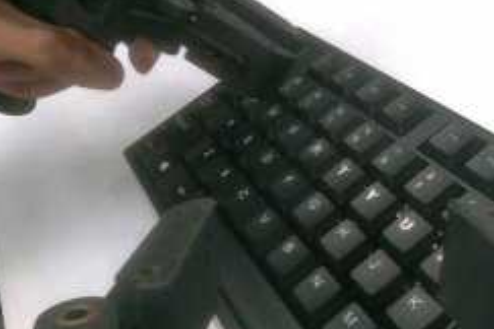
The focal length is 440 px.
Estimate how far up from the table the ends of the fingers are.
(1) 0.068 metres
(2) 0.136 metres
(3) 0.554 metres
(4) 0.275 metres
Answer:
1
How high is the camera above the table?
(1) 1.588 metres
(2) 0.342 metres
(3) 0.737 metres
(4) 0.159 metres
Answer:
4
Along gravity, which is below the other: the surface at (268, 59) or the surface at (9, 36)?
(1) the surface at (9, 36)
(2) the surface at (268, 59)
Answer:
2
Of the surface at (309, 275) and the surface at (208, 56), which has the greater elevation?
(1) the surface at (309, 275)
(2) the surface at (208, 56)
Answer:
2
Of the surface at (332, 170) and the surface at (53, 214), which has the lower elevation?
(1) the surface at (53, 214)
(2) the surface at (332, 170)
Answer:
1
